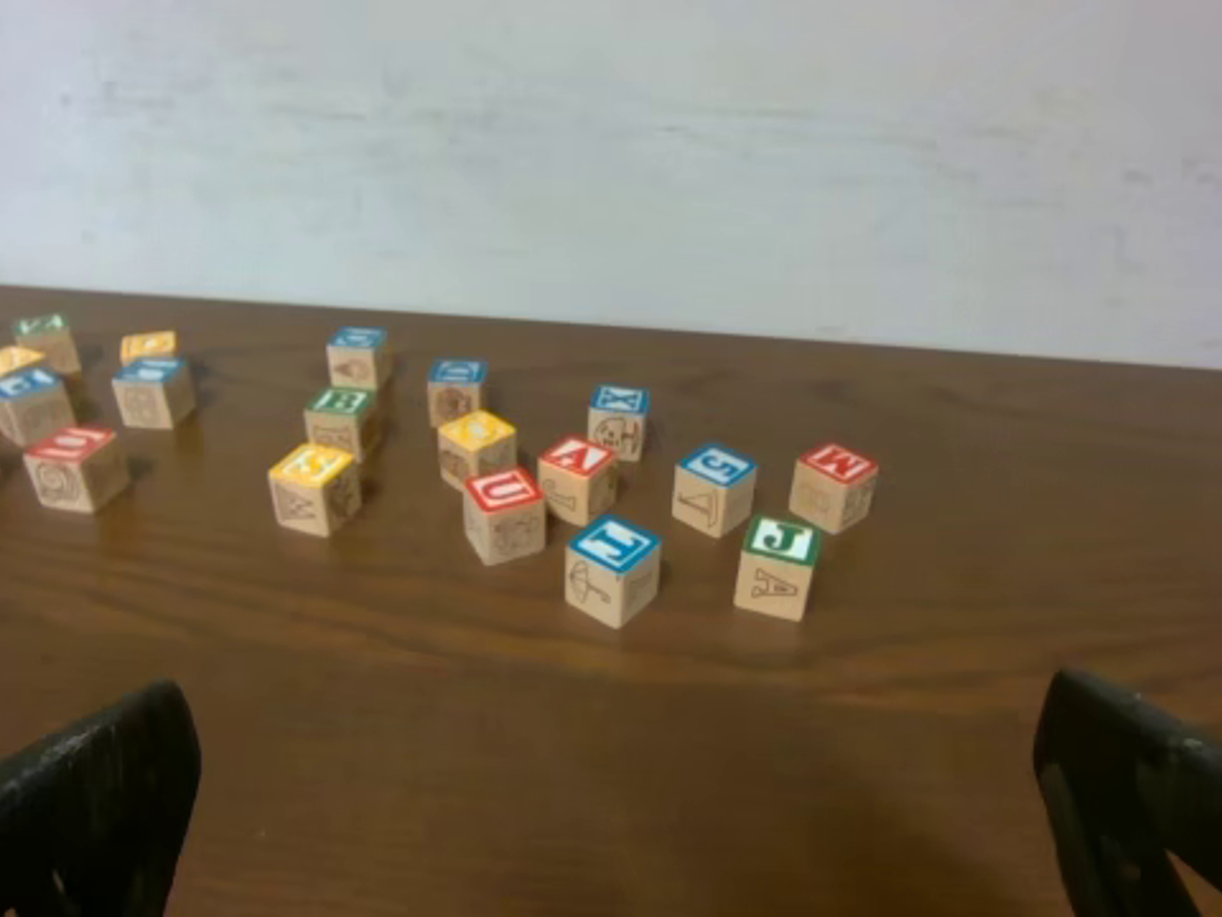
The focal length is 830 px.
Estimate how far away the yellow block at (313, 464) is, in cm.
39.3
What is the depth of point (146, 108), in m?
0.57
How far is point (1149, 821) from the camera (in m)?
0.08
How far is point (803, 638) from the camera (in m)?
0.34
